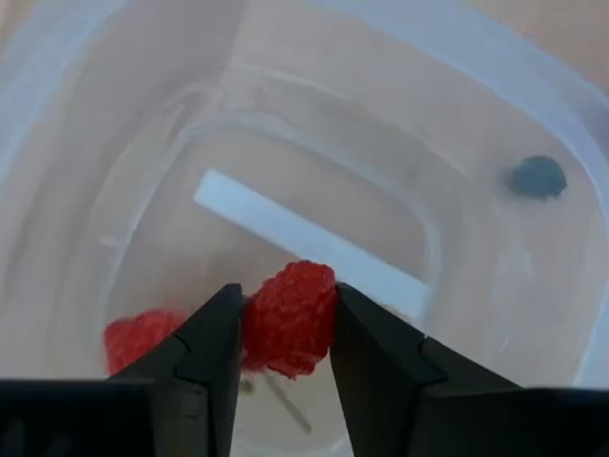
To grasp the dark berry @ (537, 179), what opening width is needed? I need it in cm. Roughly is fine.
The dark berry @ (537, 179): about 2 cm.

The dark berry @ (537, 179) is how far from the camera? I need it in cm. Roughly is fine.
That's 14 cm.

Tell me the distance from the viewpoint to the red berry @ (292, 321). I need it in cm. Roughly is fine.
Roughly 9 cm.

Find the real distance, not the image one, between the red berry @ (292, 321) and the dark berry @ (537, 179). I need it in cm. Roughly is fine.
I get 11 cm.

